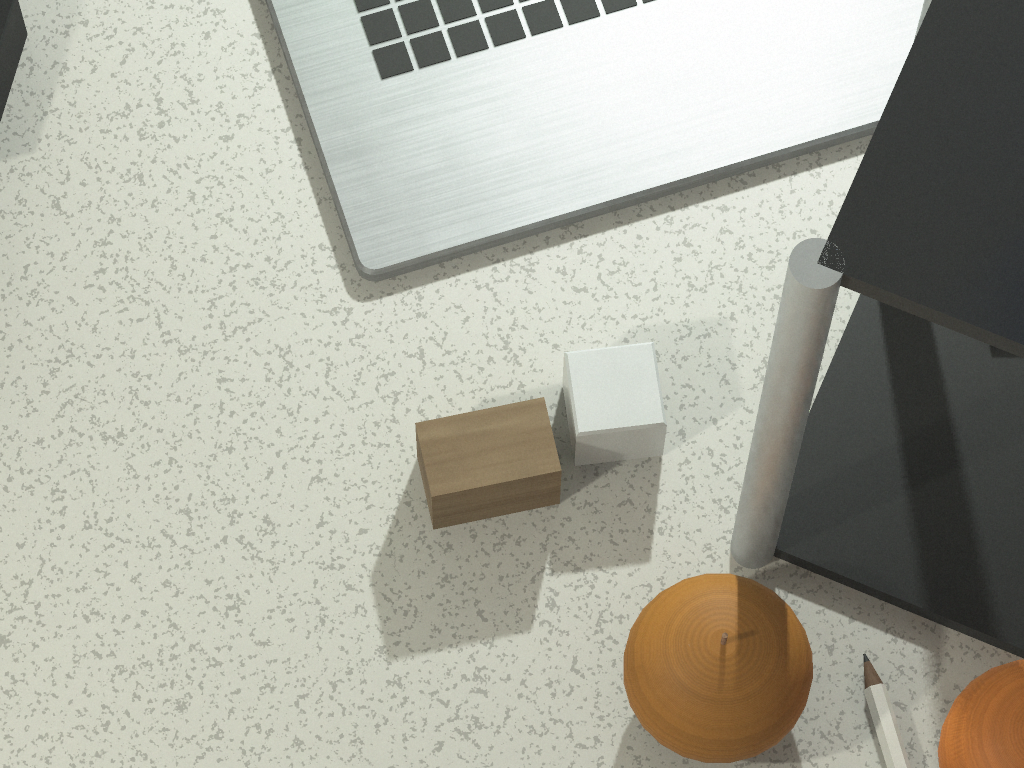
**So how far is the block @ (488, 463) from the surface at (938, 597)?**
~0.21m

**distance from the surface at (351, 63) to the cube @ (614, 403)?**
~0.23m

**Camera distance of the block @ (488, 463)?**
~1.50m

